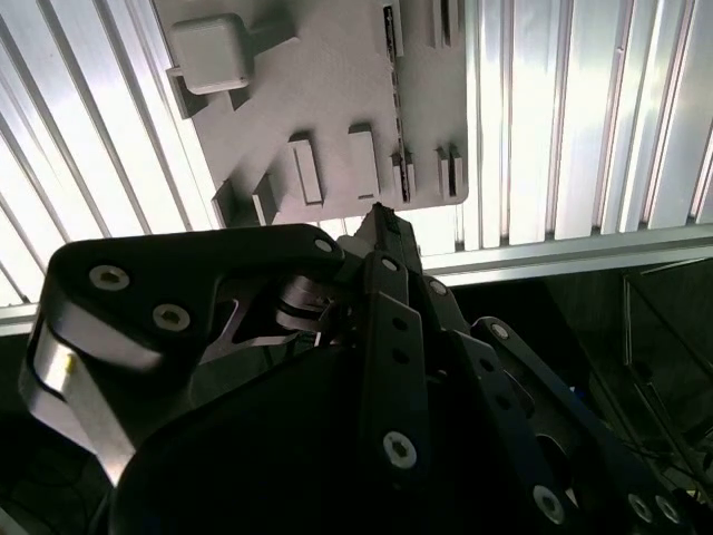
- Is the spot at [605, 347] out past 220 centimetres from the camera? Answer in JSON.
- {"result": false}
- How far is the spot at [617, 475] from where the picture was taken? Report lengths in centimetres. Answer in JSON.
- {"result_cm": 8.0}
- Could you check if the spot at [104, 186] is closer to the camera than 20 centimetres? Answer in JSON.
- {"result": false}
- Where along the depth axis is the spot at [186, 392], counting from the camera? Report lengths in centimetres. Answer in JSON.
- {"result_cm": 7.6}
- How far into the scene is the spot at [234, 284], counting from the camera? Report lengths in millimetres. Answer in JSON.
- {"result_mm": 95}
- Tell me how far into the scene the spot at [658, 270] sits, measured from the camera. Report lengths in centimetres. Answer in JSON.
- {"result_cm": 118.1}
